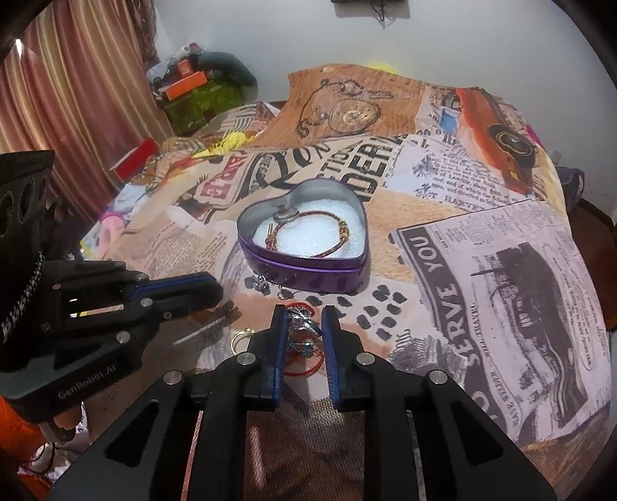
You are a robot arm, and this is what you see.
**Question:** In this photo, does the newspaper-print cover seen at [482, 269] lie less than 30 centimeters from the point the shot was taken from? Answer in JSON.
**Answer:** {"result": true}

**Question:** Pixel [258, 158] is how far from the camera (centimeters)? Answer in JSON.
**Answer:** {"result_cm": 32.0}

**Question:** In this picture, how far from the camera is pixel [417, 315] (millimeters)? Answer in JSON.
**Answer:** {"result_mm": 139}

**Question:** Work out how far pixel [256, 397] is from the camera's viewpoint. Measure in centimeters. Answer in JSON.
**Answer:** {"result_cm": 6.4}

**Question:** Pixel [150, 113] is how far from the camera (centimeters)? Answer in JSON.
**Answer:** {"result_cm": 130.8}

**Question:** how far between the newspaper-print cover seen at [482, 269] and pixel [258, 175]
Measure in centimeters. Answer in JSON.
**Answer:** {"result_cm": 28.6}

